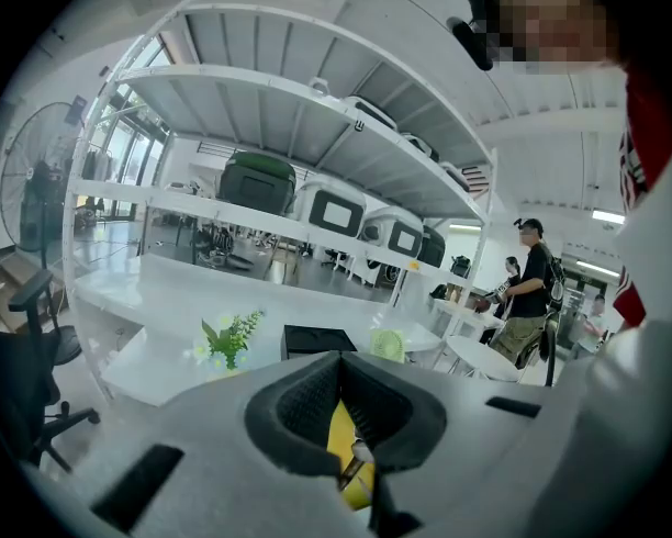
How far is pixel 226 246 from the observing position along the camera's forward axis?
2.552m

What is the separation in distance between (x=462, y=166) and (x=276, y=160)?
126.5 cm

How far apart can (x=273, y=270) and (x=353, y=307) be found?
2063 mm

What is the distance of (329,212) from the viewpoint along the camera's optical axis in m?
0.644

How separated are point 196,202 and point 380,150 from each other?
66.5 cm

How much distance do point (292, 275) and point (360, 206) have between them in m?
2.337

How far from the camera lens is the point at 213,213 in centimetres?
36.0

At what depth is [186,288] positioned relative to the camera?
60.4 cm

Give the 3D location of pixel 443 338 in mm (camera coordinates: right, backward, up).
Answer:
(726, -951, -475)

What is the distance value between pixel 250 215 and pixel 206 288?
0.546 metres

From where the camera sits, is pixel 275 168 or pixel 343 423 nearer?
pixel 343 423

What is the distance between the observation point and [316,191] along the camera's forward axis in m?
0.597

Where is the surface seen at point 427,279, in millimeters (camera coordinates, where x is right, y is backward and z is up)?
(813, -1346, -92)

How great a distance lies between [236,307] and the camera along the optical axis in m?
0.625

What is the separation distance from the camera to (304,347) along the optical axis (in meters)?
0.405

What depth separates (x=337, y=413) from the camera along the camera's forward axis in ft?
0.971

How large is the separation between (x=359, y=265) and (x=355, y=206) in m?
3.153

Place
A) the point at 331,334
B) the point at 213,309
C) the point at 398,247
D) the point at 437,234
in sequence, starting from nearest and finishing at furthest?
1. the point at 331,334
2. the point at 213,309
3. the point at 398,247
4. the point at 437,234

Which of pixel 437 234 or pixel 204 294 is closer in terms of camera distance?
pixel 204 294

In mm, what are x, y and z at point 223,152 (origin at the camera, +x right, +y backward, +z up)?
(-4060, -4529, 4218)

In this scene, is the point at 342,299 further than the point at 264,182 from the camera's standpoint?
Yes

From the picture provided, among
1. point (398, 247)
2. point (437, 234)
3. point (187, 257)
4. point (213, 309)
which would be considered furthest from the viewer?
point (187, 257)

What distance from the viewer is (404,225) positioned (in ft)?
2.548
